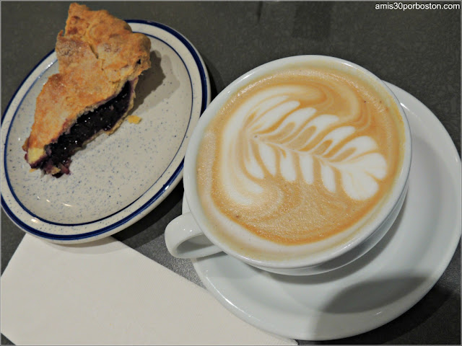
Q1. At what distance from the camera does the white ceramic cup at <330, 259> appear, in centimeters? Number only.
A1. 25.7

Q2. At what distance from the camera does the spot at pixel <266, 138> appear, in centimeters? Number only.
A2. 29.7

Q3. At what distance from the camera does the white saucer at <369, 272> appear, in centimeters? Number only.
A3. 29.3

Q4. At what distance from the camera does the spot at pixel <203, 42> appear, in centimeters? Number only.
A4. 43.5

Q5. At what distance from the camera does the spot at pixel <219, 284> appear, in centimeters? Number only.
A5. 30.5

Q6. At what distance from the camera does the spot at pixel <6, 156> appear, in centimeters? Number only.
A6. 43.0

